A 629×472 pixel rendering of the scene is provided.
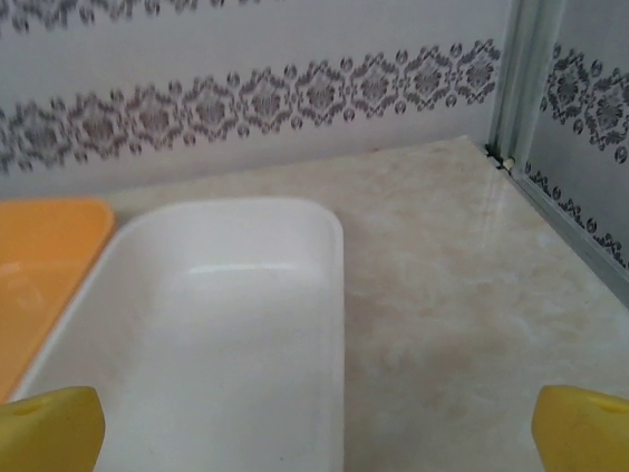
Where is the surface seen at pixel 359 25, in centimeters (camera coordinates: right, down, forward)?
(4.5, -20.9, 43.6)

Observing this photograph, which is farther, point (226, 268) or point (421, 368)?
point (226, 268)

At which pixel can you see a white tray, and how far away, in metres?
(238, 355), 0.298 metres

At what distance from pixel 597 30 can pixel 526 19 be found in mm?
78

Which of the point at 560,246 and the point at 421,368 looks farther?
the point at 560,246

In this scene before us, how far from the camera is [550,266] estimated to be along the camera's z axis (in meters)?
0.342

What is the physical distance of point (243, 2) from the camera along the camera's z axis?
0.409m

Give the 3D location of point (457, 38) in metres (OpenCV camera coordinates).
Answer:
(0.149, -0.206, 0.457)

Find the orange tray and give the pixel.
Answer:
(15,271)

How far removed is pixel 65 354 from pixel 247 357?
0.109 meters

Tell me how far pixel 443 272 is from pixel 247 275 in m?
0.157

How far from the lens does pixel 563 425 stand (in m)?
0.083

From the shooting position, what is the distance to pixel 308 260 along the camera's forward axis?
0.345 meters

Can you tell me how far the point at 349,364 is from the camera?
28.7 centimetres

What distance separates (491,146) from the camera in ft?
1.751

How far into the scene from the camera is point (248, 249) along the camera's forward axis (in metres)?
0.355

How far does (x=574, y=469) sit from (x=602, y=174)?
396 mm

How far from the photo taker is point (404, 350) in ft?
0.959

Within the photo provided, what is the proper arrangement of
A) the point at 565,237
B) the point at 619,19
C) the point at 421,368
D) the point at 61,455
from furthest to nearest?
the point at 565,237, the point at 619,19, the point at 421,368, the point at 61,455
